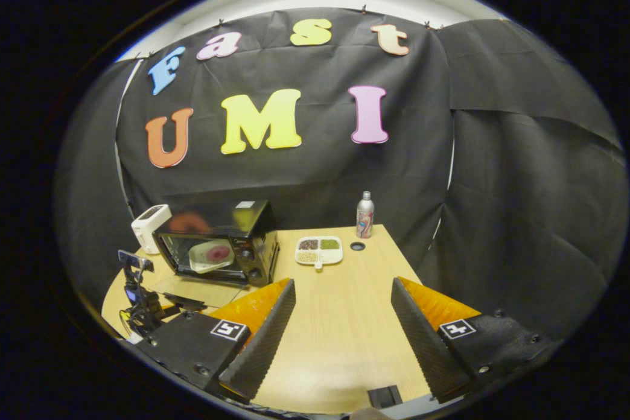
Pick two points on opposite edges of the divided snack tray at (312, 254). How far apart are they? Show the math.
True size ≈ 15.7 cm
Edge pixels: (295, 252), (342, 252)
Size in pixels = 342 - 295 = 47 px
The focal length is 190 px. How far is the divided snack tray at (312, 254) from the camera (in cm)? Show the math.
Distance from the camera = focal length * true size / size in pixels = 190 * 15.7 / 47 = 63.5 cm
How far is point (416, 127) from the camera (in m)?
0.763
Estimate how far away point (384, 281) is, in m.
0.496
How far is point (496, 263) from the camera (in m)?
0.565
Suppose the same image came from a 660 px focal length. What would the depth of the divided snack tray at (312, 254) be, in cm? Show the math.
Distance from the camera = focal length * true size / size in pixels = 660 * 15.7 / 47 = 220.5 cm
